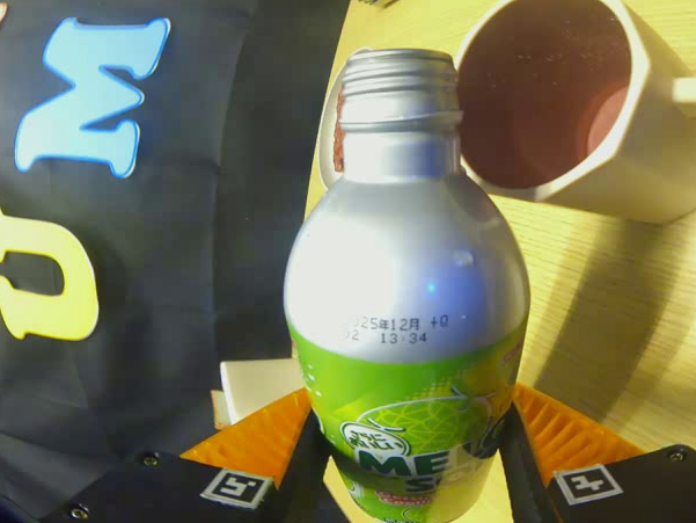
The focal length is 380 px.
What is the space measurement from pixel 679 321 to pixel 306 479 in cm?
20.1

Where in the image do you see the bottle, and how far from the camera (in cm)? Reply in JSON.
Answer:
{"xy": [407, 291], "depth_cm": 7.6}

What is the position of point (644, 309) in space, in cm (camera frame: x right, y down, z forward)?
(16.4, 3.5, 16.5)

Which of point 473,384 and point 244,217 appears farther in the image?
point 244,217

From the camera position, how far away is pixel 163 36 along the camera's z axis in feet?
1.86

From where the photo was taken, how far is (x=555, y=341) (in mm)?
224

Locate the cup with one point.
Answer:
(588, 106)

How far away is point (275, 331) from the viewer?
81.7 centimetres

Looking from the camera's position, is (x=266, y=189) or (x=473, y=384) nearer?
(x=473, y=384)

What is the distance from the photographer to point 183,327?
74.8cm

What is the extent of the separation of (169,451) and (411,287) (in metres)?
1.06

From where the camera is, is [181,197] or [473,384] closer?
[473,384]

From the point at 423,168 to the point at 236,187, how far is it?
2.250 feet

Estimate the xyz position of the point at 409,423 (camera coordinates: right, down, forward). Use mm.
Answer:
(14, 49, 90)

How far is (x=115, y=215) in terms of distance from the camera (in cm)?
64.7

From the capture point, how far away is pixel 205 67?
0.62 meters

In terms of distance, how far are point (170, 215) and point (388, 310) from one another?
28.03 inches

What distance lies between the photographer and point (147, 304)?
710mm

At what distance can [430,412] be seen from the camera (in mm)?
87
